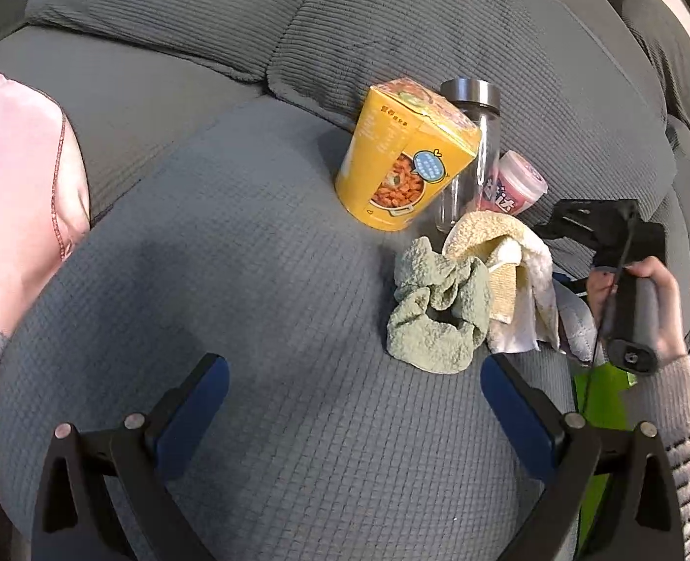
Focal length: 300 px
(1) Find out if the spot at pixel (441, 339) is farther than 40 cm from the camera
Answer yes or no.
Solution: No
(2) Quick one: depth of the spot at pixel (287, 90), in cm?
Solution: 32.8 cm
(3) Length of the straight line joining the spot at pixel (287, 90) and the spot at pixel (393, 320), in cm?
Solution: 31.9 cm
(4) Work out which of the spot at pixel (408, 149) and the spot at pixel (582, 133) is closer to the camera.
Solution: The spot at pixel (408, 149)
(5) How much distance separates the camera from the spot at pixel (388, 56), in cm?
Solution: 26.8 cm
